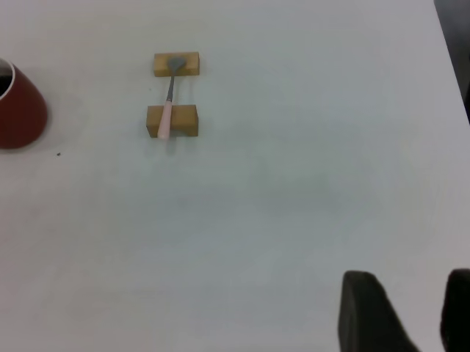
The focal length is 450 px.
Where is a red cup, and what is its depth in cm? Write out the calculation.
Position in the image: (23, 110)
Endpoints: (23, 73), (23, 146)
Span in pixels = 146 - 73 = 73 px
Actual span ≈ 9.2 cm
Distance from the camera = focal length × actual span / span in pixels = 450 × 9.2 / 73 = 56.7 cm
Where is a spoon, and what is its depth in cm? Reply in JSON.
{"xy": [177, 62], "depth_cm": 60.6}
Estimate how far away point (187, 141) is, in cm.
57.1
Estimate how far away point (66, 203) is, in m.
0.539
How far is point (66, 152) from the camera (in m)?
0.571
